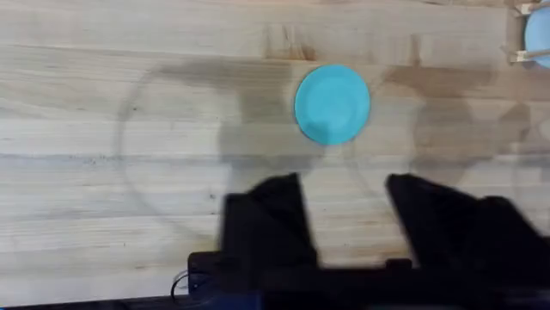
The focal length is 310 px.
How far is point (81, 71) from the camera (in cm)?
40.5
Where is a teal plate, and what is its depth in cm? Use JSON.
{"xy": [333, 97], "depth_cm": 46.0}
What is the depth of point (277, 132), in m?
0.460
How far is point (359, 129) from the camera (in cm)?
47.8
